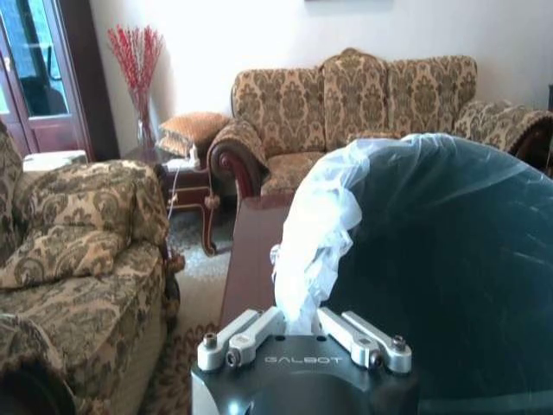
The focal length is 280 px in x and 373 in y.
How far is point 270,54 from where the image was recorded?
250.0cm

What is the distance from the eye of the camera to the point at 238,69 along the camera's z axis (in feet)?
8.250

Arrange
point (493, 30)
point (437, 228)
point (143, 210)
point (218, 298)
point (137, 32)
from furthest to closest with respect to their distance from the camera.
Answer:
point (493, 30), point (137, 32), point (218, 298), point (143, 210), point (437, 228)

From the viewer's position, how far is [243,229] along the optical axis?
1.146 m

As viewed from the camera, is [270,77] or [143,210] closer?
[143,210]

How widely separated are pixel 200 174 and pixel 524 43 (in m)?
3.057

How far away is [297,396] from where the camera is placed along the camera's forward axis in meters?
0.105

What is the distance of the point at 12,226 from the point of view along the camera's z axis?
3.891ft

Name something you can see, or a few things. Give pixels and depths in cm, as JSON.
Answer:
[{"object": "loose liner", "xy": [315, 233], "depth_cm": 16.9}]

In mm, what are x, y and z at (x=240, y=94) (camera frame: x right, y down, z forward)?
(-318, -703, 2281)

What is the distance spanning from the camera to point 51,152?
219.0 centimetres

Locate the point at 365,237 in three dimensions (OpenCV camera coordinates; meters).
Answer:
(0.074, 0.018, 0.239)

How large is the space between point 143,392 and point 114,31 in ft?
6.629

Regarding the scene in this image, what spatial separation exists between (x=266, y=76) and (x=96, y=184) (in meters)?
1.466

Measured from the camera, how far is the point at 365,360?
119 millimetres

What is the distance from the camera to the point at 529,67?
2.641 m

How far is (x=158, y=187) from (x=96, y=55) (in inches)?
64.68

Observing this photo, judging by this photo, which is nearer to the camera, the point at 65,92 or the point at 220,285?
the point at 220,285
